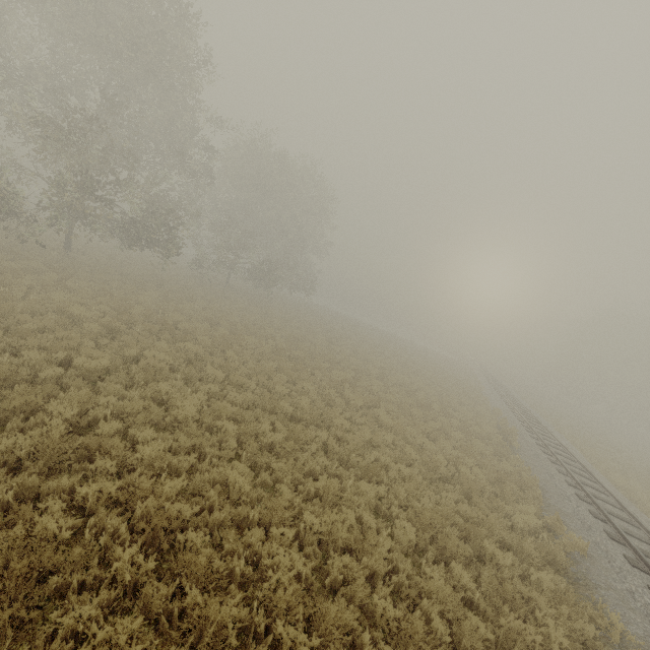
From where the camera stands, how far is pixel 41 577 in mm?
4301

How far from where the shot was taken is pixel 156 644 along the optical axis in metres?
4.08

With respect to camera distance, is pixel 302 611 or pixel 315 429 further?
pixel 315 429

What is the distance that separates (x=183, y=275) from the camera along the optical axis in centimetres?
3042

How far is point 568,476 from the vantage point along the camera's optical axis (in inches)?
577

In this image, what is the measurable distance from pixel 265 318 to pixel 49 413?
19343 mm

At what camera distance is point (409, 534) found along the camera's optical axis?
728 centimetres

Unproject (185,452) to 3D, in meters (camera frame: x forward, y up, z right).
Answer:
(7.63, -2.99, -3.28)

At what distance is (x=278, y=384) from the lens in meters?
12.9

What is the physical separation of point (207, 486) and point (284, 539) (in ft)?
6.09

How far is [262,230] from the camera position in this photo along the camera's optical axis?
34.1 m

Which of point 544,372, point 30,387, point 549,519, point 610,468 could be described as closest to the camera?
point 30,387

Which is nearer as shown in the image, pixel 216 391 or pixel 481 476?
pixel 216 391

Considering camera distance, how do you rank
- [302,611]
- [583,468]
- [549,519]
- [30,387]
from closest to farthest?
[302,611], [30,387], [549,519], [583,468]

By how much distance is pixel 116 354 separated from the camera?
1071 centimetres

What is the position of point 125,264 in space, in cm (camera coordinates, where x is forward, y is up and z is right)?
(2511, 467, -1542)

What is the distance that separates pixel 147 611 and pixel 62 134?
20.2 metres

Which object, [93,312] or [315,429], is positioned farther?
[93,312]

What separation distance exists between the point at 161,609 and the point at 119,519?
1.58m

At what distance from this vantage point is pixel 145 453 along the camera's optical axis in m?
6.36

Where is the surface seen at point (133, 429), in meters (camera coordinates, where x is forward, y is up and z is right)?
(7.33, -2.35, -4.32)
